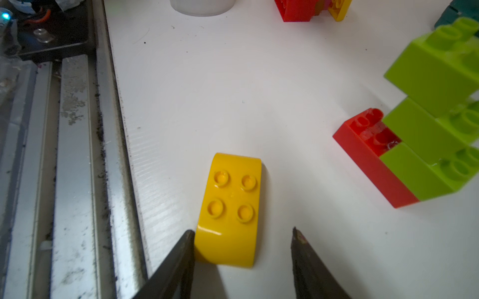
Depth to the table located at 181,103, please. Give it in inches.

6.0 inches

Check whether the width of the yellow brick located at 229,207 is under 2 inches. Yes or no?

Yes

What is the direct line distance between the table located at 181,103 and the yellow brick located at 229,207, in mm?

102 millimeters

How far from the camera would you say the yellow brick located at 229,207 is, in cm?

9.4 centimeters

